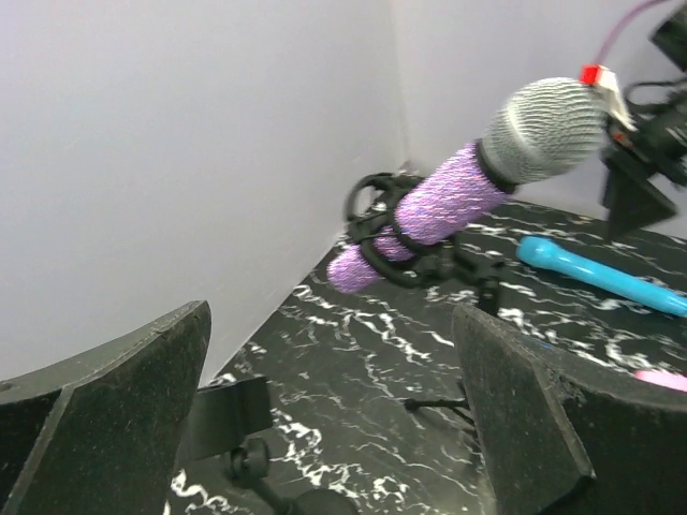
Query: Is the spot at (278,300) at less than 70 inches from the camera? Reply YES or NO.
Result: YES
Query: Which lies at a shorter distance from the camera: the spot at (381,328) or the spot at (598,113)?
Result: The spot at (598,113) is the nearer one.
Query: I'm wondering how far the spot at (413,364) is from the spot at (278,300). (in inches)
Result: roughly 10.8 inches
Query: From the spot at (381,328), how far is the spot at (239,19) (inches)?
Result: Best guess: 19.1 inches.
